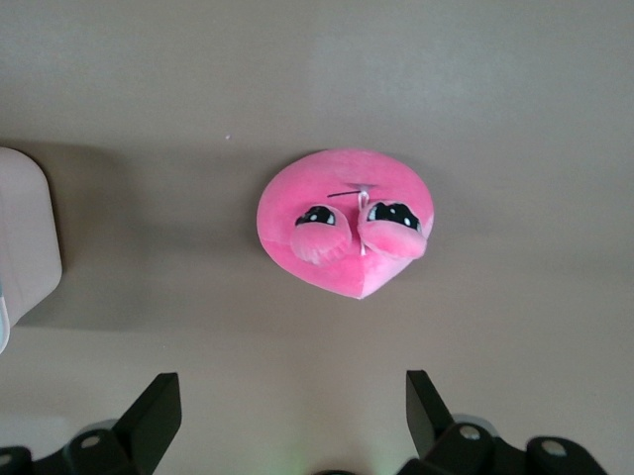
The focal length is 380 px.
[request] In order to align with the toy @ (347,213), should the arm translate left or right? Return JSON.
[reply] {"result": "right"}
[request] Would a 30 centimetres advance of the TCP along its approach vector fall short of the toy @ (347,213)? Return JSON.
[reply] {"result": false}
